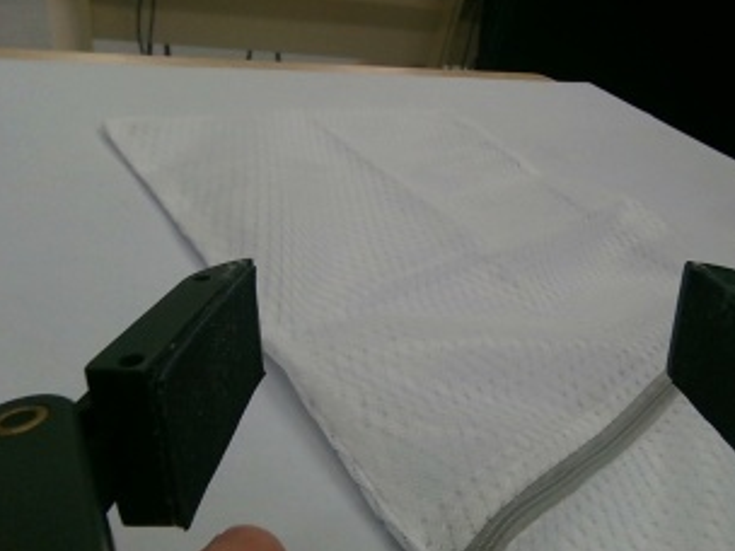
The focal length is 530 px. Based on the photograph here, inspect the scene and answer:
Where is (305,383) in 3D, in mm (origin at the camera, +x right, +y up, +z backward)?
(-24, -43, -212)

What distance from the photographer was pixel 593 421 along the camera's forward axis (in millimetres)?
221

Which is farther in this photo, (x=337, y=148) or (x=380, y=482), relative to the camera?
(x=337, y=148)

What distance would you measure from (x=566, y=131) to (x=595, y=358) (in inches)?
13.20

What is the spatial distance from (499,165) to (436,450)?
275mm

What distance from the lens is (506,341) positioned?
0.252m

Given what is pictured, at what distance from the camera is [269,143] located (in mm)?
368

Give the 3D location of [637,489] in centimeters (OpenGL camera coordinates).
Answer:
(10.6, -8.5, -19.7)

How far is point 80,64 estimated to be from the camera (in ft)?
1.359

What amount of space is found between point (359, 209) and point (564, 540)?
0.211 meters

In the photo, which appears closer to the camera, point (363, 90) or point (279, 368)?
point (279, 368)

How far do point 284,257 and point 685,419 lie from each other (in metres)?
0.208

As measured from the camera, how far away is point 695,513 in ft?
0.630

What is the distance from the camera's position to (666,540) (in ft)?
0.598

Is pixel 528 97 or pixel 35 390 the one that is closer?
pixel 35 390

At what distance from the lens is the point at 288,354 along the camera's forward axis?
0.223m

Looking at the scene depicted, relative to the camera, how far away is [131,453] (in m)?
0.071

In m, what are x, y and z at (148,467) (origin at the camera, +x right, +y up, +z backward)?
(-0.029, -0.025, -0.071)

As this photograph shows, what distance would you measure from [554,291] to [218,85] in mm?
309

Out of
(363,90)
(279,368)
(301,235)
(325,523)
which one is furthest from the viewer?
(363,90)

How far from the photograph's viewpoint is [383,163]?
14.80 inches

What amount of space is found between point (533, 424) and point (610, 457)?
34 mm

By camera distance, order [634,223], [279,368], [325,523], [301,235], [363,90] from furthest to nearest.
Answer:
[363,90] > [634,223] > [301,235] > [279,368] > [325,523]
